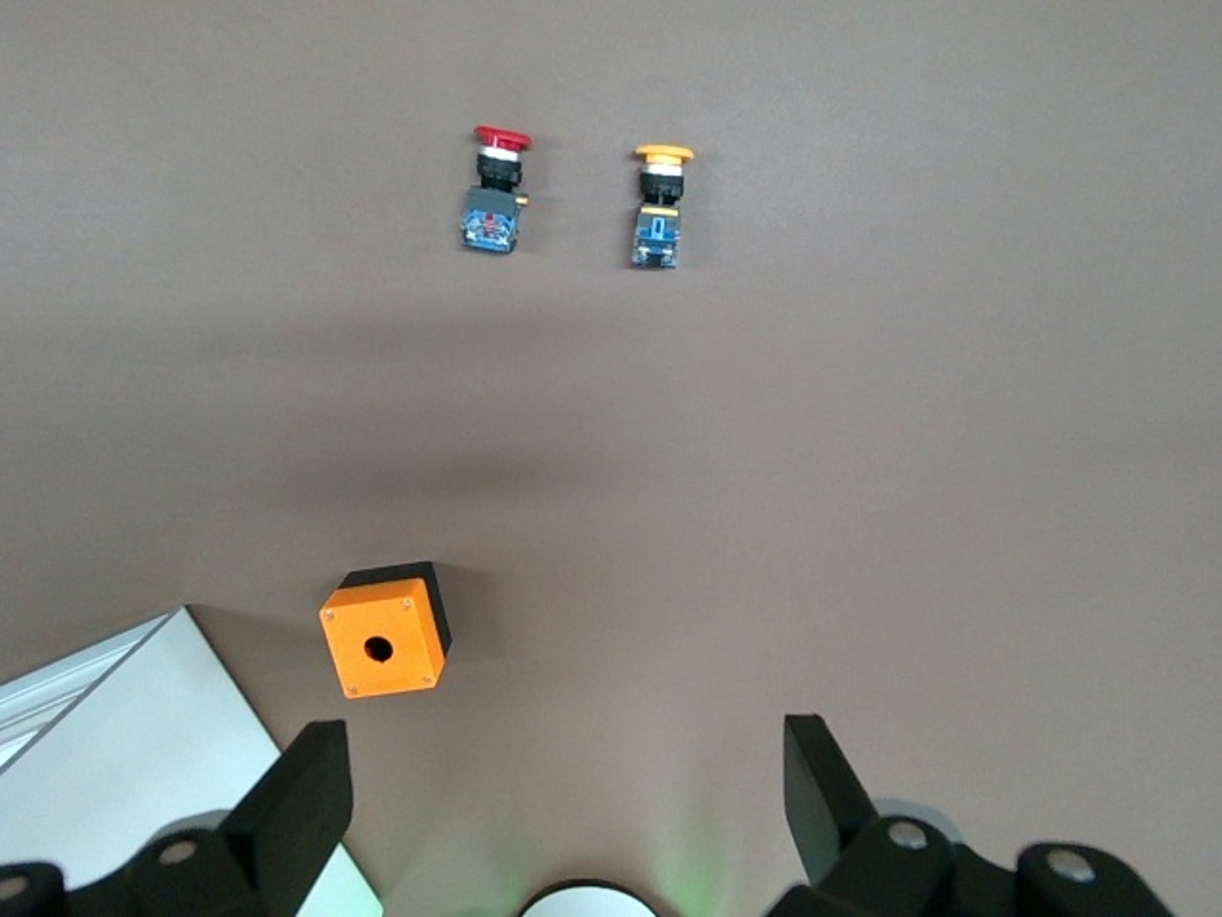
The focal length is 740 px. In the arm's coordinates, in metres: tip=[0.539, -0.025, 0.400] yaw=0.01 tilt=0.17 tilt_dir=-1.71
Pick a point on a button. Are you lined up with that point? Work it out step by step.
Button: at (497, 188)
Where the gripper would land: (609, 386)
Error right in the image ≈ -0.072 m
Error up in the image ≈ 0.140 m
Image right, in the arm's axes = (cos(yaw), sin(yaw)) = (cos(0.01), sin(0.01)) = (1.000, 0.010)
Image up, in the arm's axes = (-sin(yaw), cos(yaw)) = (-0.010, 1.000)
Move = error right * image right + error up * image up = -0.072 * (1.000, 0.010) + 0.140 * (-0.010, 1.000) = (-0.073, 0.139) m
New position = tip + move = (0.539, -0.025) + (-0.073, 0.139) = (0.466, 0.114) m
Length of the move = sqrt((-0.073)^2 + 0.139^2) = 0.157 m
Lined up (within 0.02 m)? 0.157 >= 0.02, so no
